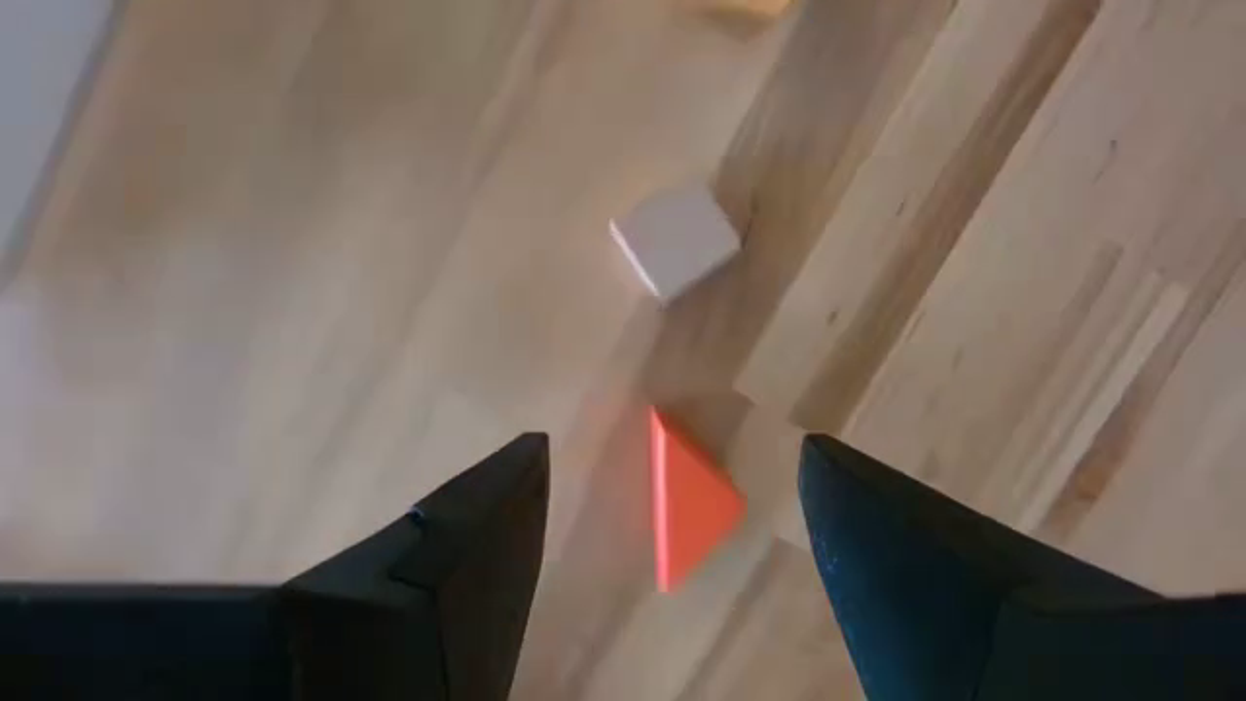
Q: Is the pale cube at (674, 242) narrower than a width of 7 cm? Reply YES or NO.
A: YES.
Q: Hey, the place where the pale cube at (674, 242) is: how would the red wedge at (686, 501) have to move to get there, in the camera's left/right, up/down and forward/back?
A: Left by 0.5 cm; up by 8.1 cm; back by 2.2 cm.
